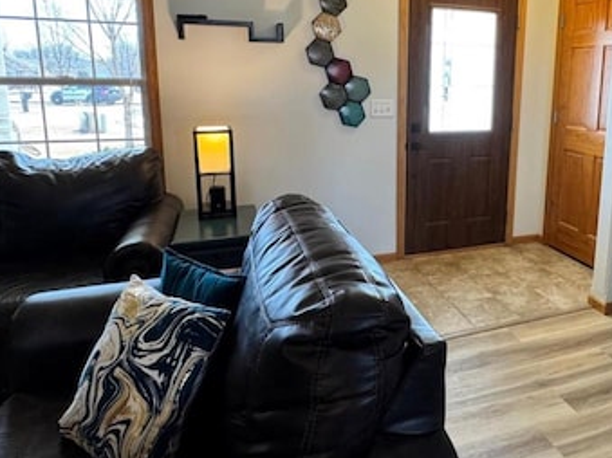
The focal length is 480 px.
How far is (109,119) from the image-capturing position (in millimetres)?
3078

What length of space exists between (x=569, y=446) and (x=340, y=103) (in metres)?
2.30

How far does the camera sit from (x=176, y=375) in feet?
4.09

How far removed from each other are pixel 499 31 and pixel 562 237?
1700 mm

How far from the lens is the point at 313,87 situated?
3138mm

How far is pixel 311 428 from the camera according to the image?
955 mm

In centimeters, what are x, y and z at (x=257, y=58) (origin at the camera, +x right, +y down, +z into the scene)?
(-29, -109, 303)

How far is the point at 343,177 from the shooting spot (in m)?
3.37

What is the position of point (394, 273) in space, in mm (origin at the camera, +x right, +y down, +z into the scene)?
(653, 304, 3436)

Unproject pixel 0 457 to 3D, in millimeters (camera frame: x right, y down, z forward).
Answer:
(-692, 520, 1405)

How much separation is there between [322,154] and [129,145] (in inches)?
46.2

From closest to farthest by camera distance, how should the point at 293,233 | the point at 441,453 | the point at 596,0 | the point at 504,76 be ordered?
the point at 441,453 < the point at 293,233 < the point at 596,0 < the point at 504,76

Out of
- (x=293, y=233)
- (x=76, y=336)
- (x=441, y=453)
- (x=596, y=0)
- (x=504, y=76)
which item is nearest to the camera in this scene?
(x=441, y=453)

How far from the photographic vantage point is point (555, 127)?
3.38 metres

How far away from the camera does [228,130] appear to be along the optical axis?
2.85m

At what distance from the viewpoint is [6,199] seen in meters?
2.57

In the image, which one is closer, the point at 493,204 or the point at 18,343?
the point at 18,343

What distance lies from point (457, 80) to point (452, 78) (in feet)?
0.15

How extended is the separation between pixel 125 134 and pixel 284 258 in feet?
7.31

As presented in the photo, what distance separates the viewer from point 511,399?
2.12 meters

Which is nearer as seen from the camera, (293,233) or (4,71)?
(293,233)

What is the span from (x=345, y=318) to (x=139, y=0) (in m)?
2.65
